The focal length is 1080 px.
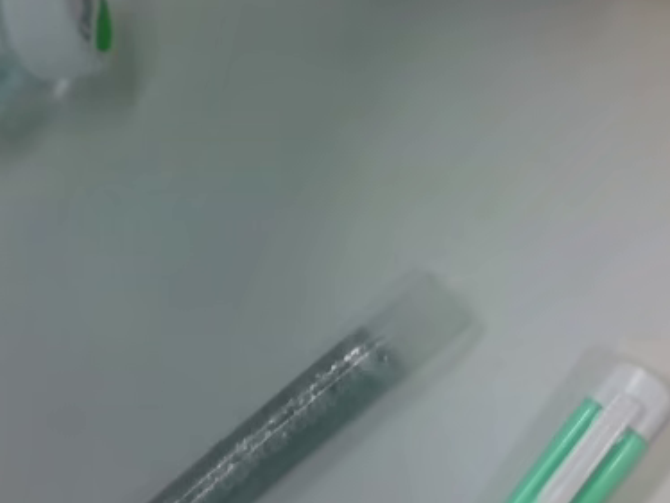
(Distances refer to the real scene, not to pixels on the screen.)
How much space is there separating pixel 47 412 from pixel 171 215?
2.33 inches

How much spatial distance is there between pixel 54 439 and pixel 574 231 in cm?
13.8

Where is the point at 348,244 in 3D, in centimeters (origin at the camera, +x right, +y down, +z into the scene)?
(0.3, -0.2, 26.8)

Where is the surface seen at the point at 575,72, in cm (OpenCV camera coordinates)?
(5.8, -4.4, 26.5)

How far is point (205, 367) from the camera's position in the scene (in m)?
0.269

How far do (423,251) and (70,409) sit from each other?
0.321 ft

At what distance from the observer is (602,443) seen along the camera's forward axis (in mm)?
235

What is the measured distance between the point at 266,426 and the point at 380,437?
0.087ft

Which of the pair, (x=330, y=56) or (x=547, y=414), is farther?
(x=330, y=56)

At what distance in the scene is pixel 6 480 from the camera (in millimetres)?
276

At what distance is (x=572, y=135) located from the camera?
261 mm

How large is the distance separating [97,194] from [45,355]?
45 mm

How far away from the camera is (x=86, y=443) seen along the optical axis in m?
0.272

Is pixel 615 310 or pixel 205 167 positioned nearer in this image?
pixel 615 310

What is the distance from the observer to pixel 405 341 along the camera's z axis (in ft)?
0.845

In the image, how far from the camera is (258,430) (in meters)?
0.250

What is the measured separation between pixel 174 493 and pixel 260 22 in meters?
0.126

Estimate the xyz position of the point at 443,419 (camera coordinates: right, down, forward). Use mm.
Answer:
(25, 38, 251)

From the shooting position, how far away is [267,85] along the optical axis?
11.25 inches

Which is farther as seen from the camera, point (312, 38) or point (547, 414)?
point (312, 38)

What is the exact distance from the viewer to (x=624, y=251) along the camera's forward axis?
250 mm
